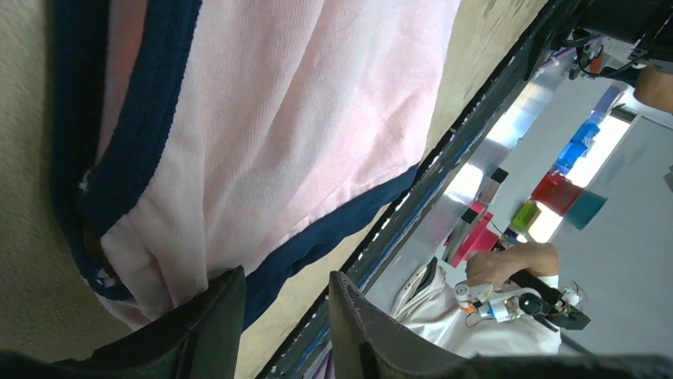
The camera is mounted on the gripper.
Q1. How far ahead, along the approach direction, is the pink fabric at (314, 72) from the gripper fingers?
A1. about 0.018 m

Q2. Find the left/right offset of the pink fabric at (314, 72) relative to the tips of the gripper.
A2. right by 0.010 m

